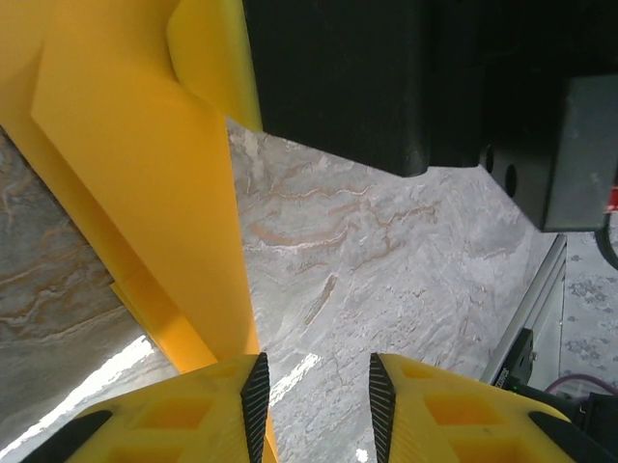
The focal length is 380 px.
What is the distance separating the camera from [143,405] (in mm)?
65

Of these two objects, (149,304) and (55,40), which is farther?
(149,304)

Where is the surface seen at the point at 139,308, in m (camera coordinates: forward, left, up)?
(0.102, 0.047, -0.021)

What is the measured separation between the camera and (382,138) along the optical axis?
0.243 feet

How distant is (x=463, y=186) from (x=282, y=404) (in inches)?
7.29

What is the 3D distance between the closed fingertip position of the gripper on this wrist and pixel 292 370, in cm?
6.3

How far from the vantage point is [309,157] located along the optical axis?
145 millimetres

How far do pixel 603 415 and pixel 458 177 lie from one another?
248 mm

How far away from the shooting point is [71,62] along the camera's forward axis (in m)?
0.082

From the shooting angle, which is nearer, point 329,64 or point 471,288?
point 329,64

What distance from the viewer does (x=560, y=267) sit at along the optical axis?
0.564 metres

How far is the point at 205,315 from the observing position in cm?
11.3

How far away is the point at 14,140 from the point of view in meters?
0.078

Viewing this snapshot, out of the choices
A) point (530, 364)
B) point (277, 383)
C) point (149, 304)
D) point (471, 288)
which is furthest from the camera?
point (530, 364)

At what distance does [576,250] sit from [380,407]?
0.627 m

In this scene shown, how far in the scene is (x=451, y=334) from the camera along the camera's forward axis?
27.4 centimetres

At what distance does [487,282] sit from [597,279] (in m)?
0.382

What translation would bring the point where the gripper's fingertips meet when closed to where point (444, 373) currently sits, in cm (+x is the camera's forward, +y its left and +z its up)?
(-1.6, -2.5, 0.6)

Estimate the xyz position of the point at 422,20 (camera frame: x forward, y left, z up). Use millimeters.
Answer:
(64, -19, 36)

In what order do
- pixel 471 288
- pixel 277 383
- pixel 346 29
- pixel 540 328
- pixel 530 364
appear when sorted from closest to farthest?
pixel 346 29
pixel 277 383
pixel 471 288
pixel 530 364
pixel 540 328

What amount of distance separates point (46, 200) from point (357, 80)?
0.073 m

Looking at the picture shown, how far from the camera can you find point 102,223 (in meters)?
0.092

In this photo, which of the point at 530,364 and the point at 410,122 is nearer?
the point at 410,122

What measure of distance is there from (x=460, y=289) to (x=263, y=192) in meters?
0.199

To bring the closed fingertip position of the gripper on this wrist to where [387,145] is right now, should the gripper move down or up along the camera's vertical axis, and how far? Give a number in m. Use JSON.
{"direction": "up", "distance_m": 0.052}

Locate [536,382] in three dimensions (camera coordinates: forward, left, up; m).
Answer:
(0.525, -0.312, -0.211)

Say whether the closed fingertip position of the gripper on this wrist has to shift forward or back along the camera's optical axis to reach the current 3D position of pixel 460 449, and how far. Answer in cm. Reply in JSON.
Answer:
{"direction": "back", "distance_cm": 3.8}
